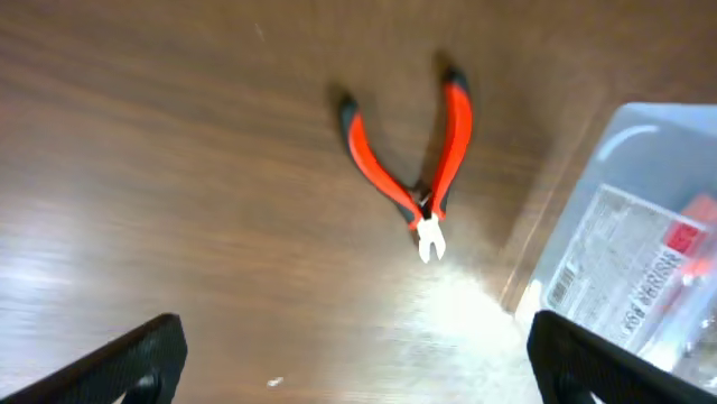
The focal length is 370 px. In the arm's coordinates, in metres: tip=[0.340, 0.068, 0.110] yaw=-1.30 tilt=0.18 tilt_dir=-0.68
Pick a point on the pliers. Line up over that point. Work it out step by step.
Pliers: pixel (424, 213)
Going straight down, the gripper lands at: (326, 190)
Offset right in the picture ~ 0.056 m
Offset up in the picture ~ -0.015 m
Picture right, in the arm's axes = (cos(yaw), sin(yaw)) = (cos(-1.30), sin(-1.30)) = (0.267, -0.964)
Picture up, in the arm's axes = (-sin(yaw), cos(yaw)) = (0.964, 0.267)
Move = offset right * picture right + offset up * picture up = 0.056 * (0.267, -0.964) + (-0.015) * (0.964, 0.267) = (0.000, -0.058) m
New position = tip + move = (0.340, 0.068) + (0.000, -0.058) = (0.340, 0.010) m
Length of the move = sqrt(0.000**2 + (-0.058)**2) = 0.058 m
Already lined up (within 0.02 m)? 0.058 >= 0.02, so no
